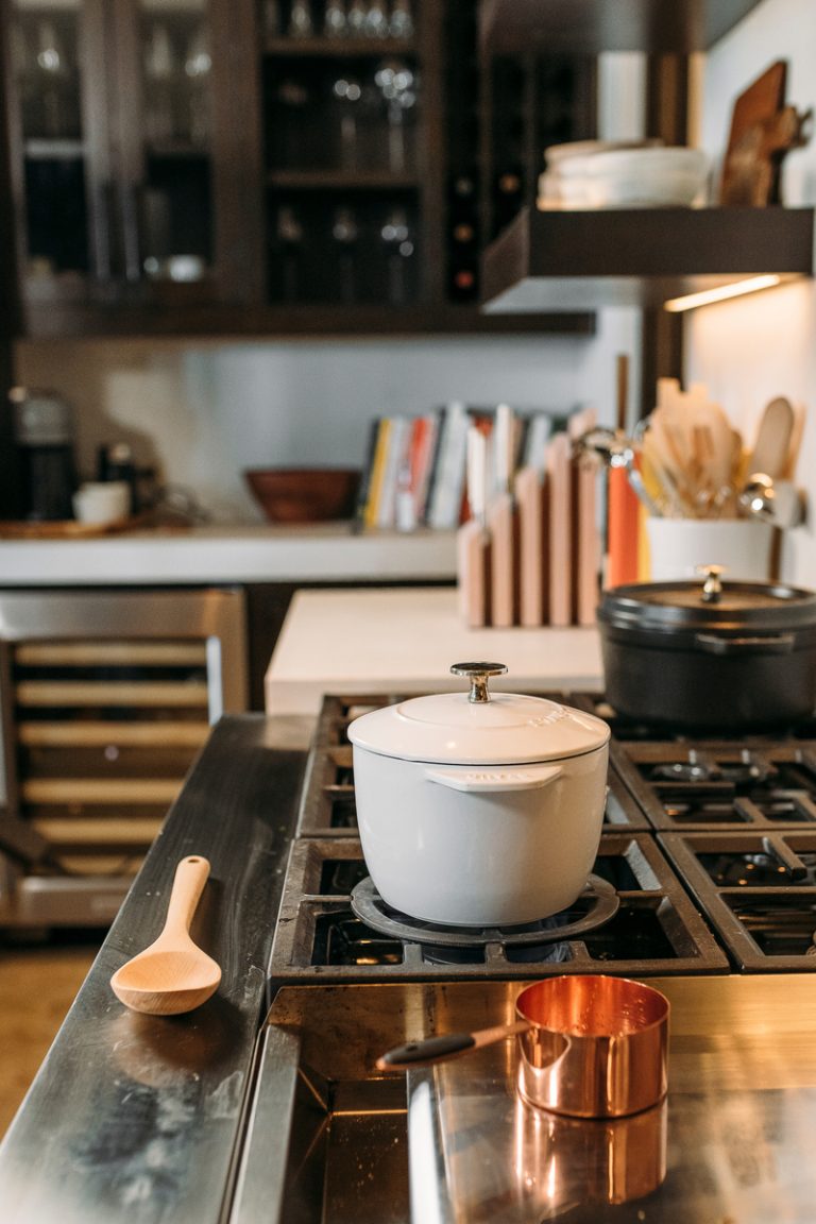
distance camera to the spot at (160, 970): 5.2 feet
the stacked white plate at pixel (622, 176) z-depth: 8.5 feet
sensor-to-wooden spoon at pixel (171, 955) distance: 5.2 feet
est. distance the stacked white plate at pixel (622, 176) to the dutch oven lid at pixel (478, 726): 4.1 feet
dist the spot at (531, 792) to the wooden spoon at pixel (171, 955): 1.1 feet
